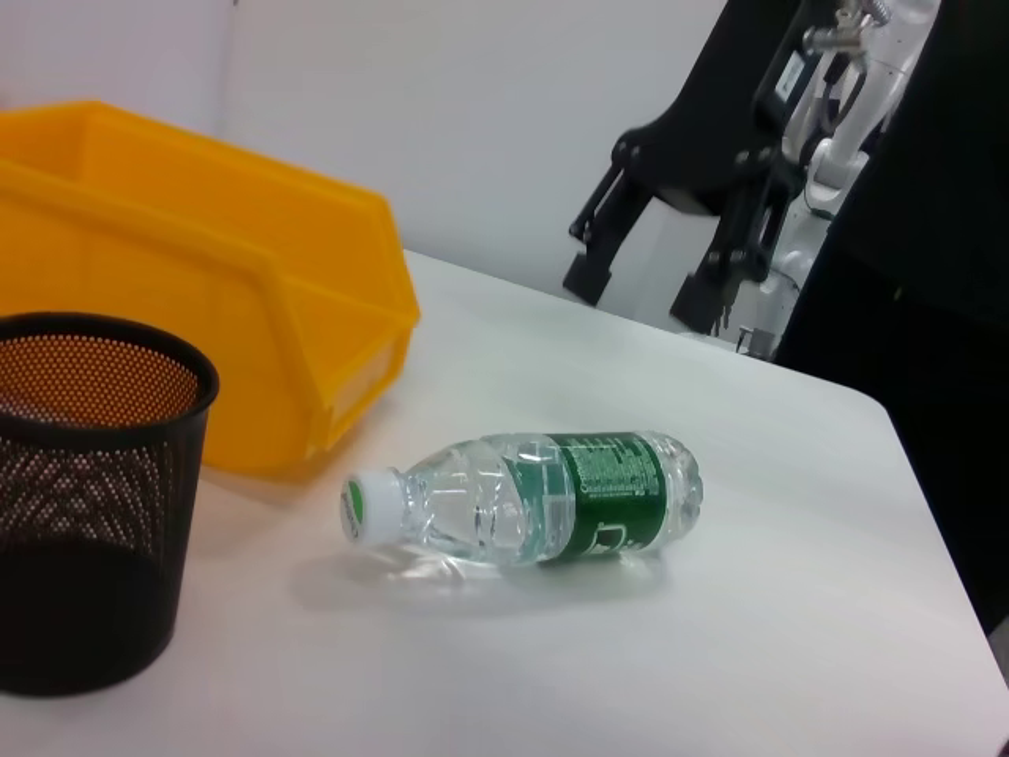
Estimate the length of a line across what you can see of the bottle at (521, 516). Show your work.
True span ≈ 5.9 cm
Edges: (520, 434), (522, 563)
Apparent span = √((522 - 520)² + (563 - 434)²) = 129 px
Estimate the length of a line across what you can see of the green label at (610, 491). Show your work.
True span ≈ 5.5 cm
Edges: (606, 434), (615, 550)
Apparent span = √((615 - 606)² + (550 - 434)²) = 116 px
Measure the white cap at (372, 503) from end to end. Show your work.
True span ≈ 3.1 cm
Edges: (372, 470), (372, 544)
Apparent span = 544 - 470 = 74 px
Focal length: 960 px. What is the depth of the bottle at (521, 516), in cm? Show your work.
Depth = focal length · true span / apparent span = 960 · 5.9 / 129 = 43.9 cm
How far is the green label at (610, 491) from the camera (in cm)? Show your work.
Depth = focal length · true span / apparent span = 960 · 5.5 / 116 = 45.5 cm
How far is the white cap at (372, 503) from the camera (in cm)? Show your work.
Depth = focal length · true span / apparent span = 960 · 3.1 / 74 = 40.2 cm
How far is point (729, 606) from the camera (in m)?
0.471
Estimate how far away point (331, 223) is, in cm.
52.9
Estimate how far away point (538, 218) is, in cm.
83.7
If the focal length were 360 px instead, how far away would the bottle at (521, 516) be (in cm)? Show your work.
Depth = focal length · true span / apparent span = 360 · 5.9 / 129 = 16.5 cm
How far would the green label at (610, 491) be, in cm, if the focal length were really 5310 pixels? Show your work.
Depth = focal length · true span / apparent span = 5310 · 5.5 / 116 = 251.8 cm
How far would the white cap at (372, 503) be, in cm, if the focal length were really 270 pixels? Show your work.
Depth = focal length · true span / apparent span = 270 · 3.1 / 74 = 11.3 cm
